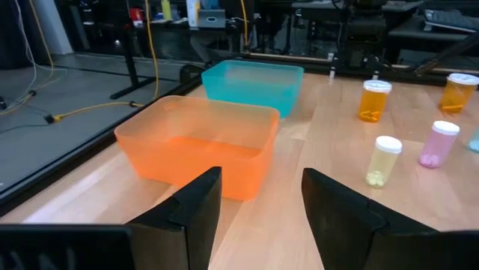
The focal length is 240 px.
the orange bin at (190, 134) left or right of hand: left
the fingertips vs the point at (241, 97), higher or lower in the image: lower
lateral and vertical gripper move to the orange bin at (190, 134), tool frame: left: 9.3 cm, then down: 7.3 cm
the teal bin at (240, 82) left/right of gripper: left
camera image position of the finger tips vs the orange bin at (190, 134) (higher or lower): lower
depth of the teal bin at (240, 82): 44.2 cm
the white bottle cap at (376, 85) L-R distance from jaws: right: 22.0 cm
